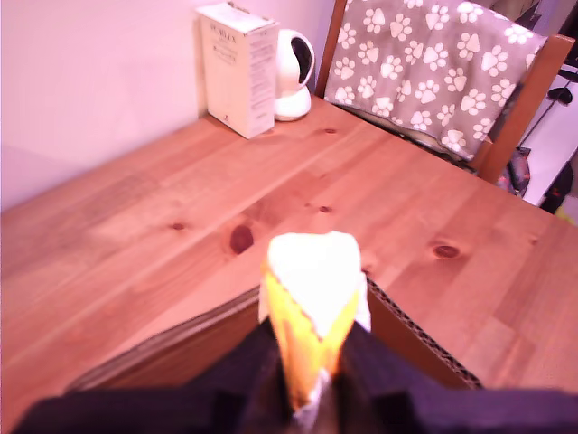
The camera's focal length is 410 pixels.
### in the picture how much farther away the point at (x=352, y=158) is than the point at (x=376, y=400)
499 mm behind.

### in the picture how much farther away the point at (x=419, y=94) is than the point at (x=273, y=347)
501 mm behind.

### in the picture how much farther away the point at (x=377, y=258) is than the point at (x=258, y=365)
362 mm behind.

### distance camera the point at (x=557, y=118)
It's roughly 1345 mm from the lens.

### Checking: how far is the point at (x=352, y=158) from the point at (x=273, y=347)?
About 497 mm.

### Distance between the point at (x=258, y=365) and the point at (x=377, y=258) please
The distance is about 376 mm.

